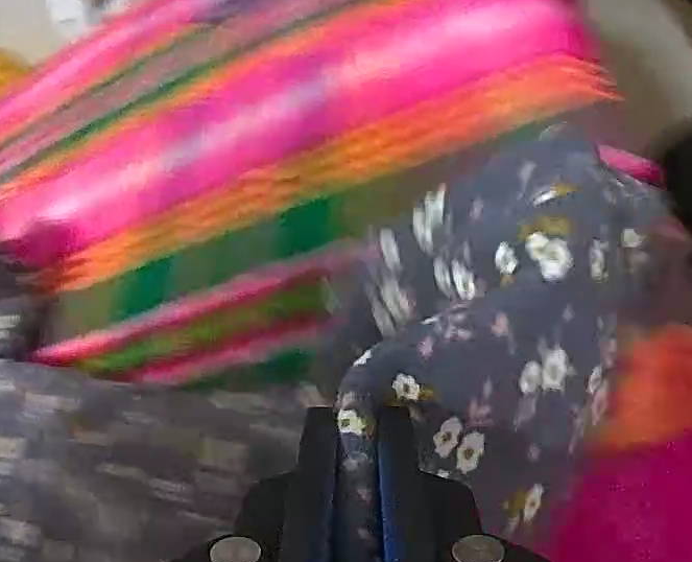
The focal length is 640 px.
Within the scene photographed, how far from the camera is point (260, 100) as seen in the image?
342mm

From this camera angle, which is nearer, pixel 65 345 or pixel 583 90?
pixel 583 90

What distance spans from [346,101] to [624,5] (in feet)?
4.92

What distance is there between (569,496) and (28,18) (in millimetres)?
1736

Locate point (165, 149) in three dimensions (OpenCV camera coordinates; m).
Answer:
(-0.104, -0.075, 0.360)

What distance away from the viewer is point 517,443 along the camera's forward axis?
12.4 cm

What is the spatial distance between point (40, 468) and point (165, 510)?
6.3 cm

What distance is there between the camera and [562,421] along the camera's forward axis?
12.7cm

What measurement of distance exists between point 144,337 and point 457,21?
211 millimetres

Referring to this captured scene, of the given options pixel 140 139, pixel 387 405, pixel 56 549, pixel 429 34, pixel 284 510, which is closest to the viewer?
pixel 284 510

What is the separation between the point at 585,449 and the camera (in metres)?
0.14

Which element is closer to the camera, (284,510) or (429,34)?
(284,510)

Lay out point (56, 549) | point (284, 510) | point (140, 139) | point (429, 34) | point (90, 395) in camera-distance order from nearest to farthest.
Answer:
point (284, 510) < point (56, 549) < point (90, 395) < point (429, 34) < point (140, 139)

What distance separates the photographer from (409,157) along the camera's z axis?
25.4 centimetres

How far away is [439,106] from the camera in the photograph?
0.27 meters

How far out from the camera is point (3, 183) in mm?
477

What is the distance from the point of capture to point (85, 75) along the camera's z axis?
0.56 meters

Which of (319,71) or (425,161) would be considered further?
(319,71)

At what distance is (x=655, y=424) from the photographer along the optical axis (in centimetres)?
13.9

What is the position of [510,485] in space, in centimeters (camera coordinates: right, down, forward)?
(3.3, 4.1, 12.3)

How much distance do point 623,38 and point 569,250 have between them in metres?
1.51

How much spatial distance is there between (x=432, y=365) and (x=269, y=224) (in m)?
0.16

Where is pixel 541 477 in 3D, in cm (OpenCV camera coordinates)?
(4.0, 4.1, 12.6)
